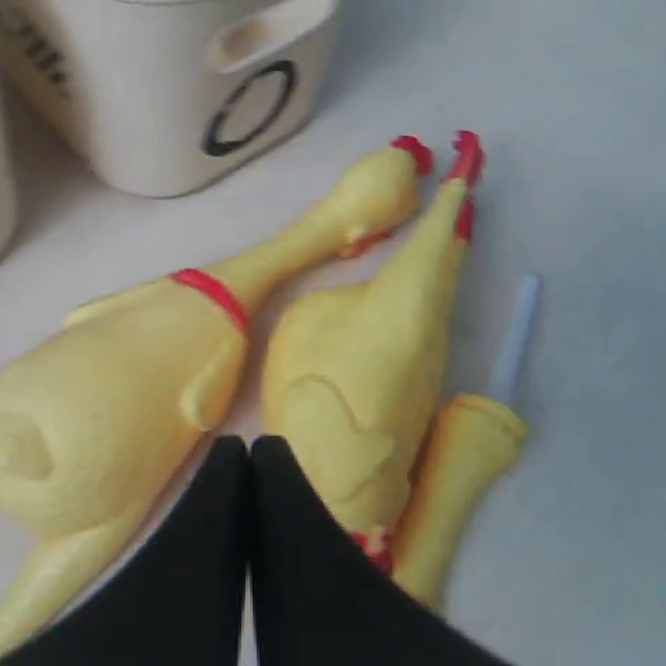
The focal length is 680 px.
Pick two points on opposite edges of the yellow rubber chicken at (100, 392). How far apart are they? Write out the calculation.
True size ≈ 7.6 cm
Opposite edges: (44, 344), (180, 462)
Size in the image = √((180 - 44)² + (462 - 344)²) = 180 px
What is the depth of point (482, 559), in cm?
30.8
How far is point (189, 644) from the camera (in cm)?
6.1
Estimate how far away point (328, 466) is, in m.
0.252
